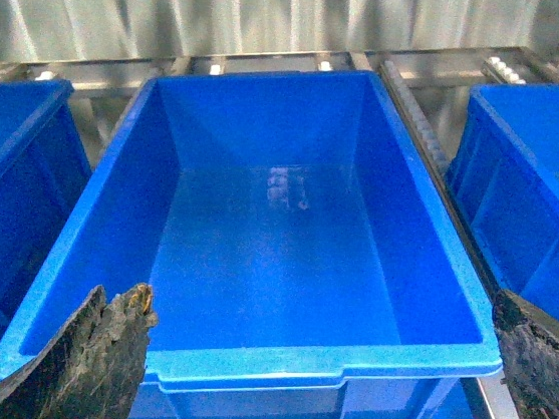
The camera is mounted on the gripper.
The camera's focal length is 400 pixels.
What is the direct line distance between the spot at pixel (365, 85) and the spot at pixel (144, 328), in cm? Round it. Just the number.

63

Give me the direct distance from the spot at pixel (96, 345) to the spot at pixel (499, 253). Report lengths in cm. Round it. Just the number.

52

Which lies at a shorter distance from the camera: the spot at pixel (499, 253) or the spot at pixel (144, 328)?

spot at pixel (144, 328)

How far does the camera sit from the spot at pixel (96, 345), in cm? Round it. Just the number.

8

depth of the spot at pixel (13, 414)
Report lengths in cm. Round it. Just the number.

6

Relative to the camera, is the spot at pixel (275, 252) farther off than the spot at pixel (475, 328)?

yep

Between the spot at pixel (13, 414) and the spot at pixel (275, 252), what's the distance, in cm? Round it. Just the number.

52

